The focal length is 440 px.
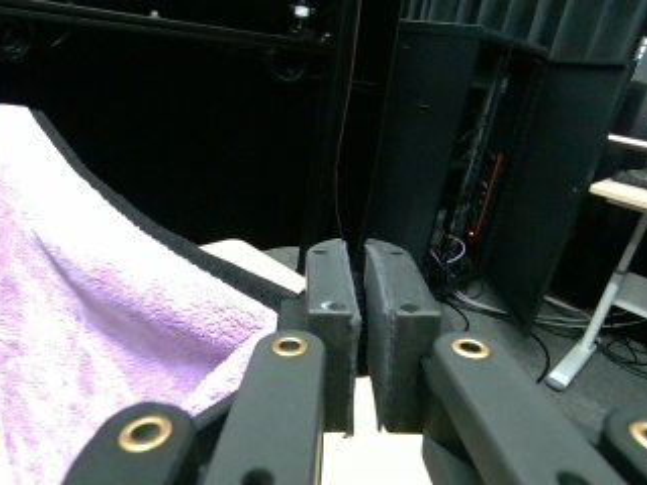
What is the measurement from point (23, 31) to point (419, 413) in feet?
3.957

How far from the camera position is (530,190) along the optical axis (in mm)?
1873

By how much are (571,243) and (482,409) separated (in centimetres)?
237.3

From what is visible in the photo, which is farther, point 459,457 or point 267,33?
point 267,33

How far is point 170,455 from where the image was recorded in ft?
0.161

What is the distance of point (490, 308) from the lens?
2.189m

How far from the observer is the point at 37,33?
0.994 metres

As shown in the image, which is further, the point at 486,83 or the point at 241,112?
the point at 486,83

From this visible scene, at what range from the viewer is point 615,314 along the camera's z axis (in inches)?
80.78

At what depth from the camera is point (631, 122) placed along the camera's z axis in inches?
67.98

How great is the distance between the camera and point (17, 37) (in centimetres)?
93.8

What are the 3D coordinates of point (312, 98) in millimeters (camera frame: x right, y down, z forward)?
(-43, -545, 1655)

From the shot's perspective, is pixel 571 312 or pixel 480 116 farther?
pixel 571 312

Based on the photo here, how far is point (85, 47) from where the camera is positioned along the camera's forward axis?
3.537 ft

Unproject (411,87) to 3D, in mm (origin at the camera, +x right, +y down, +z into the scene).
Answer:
(315, -555, 1584)

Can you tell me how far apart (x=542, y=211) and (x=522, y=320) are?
1.482 feet

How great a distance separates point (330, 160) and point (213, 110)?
0.492 m
